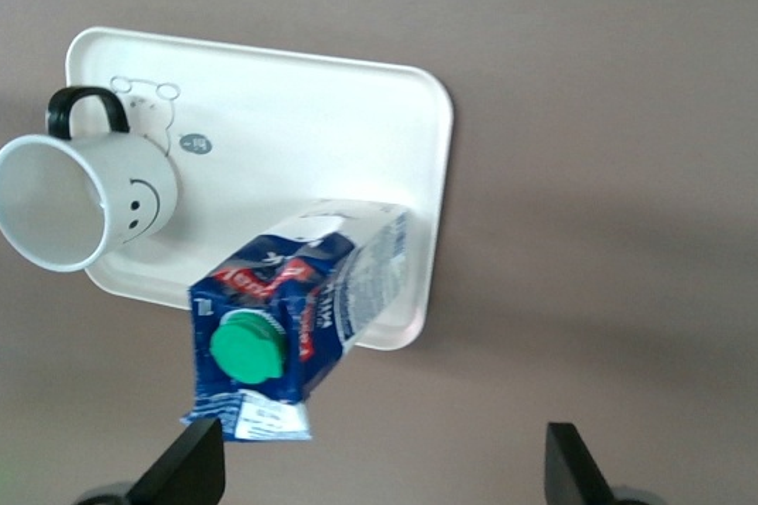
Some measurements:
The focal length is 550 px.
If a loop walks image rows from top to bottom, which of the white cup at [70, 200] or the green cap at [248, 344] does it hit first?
the white cup
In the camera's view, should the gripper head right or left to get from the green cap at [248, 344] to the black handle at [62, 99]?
left
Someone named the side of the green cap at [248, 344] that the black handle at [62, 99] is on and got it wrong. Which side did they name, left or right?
right
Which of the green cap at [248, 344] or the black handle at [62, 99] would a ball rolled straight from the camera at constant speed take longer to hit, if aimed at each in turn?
the black handle
